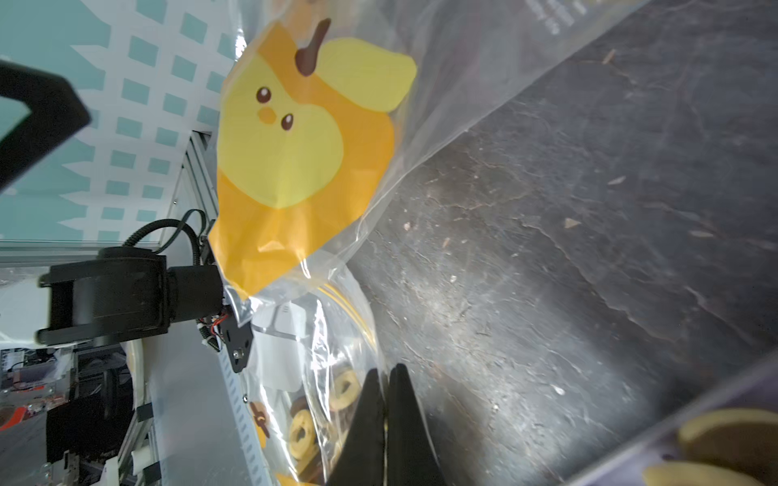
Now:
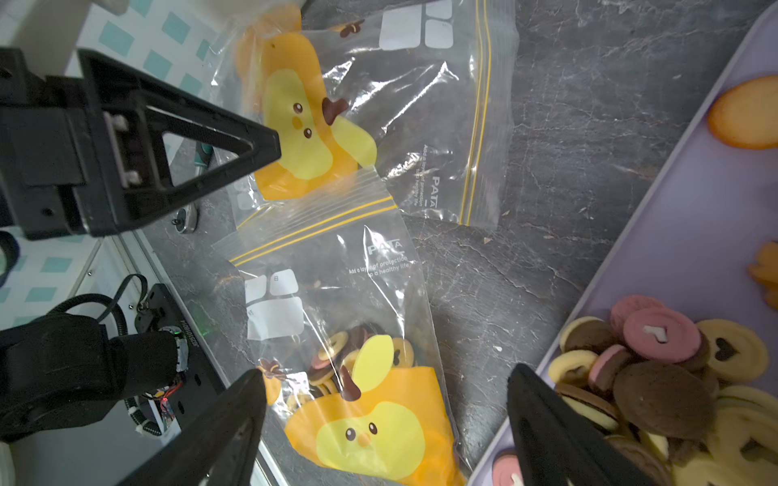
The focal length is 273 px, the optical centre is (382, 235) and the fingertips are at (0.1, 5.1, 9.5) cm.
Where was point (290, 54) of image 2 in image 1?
out of view
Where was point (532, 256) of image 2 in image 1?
[654, 264]
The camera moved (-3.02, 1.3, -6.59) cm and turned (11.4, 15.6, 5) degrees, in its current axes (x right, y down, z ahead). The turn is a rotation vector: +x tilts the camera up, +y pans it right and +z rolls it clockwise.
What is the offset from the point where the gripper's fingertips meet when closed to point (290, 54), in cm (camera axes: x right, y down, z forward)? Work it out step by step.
Match in image 1: out of view, so can't triangulate
Estimated depth ≈ 20.9 cm
Right of the camera ≈ -7.0 cm
Down from the camera ≈ -12.9 cm
From the fingertips = (right, down, depth) - fingertips = (-7.0, -12.9, 20.9) - (0.1, 5.1, 9.5) = (-7.1, -18.0, 11.4) cm
Is that point where the fingertips would close? no
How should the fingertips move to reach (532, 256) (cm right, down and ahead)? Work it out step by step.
Match in image 1: (654, 264)
Lens distortion: small
With the camera's turn undone = (654, 264) rotated by (-11.4, -15.6, -5) degrees = (544, 292)
Shift in y = 292 - 256 = 36 px
Pixels from centre = 292 - 235 = 57 px
Depth = (focal length × move down - pixels from centre × move ahead) / shift = (273 × 1.3 - 57 × (-6.59)) / 36 = (354.9 - (-375.63)) / 36 = 730.53 / 36 = 20.3 cm
Right of the camera = (x - centre x) × depth / focal length = (532 - 382) × 20.3 / 273 = 11.2 cm
Down from the camera = (y - centre y) × depth / focal length = (256 - 235) × 20.3 / 273 = 1.6 cm
From the fingertips = (right, down, depth) - fingertips = (11.2, 1.6, 20.3) - (0.1, 5.1, 9.5) = (11.1, -3.5, 10.8) cm
Is that point where the fingertips would close? no
